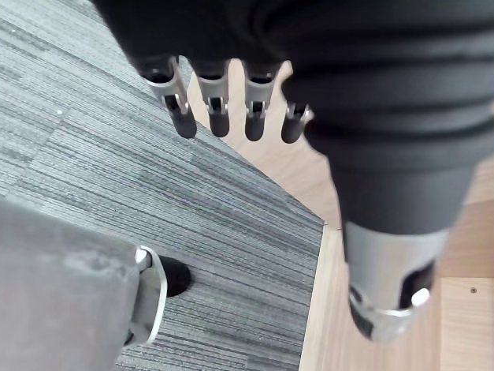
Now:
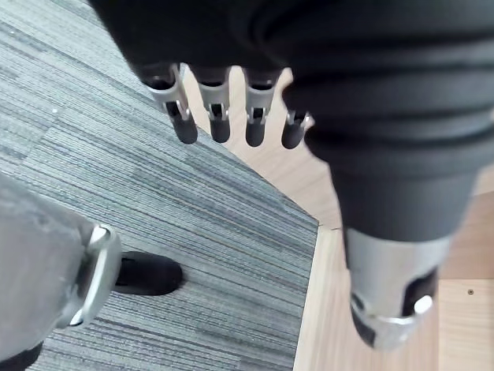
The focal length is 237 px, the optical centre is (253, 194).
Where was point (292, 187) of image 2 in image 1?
[299, 188]
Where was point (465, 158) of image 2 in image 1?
on the gripper
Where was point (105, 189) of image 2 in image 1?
[113, 192]
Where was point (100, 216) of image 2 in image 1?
[108, 219]
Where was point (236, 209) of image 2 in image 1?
[242, 209]
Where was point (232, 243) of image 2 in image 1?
[239, 243]
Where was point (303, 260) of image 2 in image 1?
[309, 260]
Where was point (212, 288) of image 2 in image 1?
[219, 289]
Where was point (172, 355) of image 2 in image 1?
[182, 355]
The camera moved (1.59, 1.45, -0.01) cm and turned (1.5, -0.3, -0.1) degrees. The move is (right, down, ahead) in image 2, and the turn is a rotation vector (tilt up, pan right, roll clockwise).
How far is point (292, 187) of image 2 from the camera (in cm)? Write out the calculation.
Same point in image 1: (299, 188)
Lens distortion: small
With the camera's turn undone = (299, 188) rotated by (-1.5, 0.3, 0.1) degrees = (300, 194)
Shift in x = 300 − 292 = 8 px, too small to triangulate
Depth ≈ 48.1 cm
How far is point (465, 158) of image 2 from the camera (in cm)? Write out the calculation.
Same point in image 1: it moves with the camera, so can't triangulate
Depth ≈ 4.4 cm
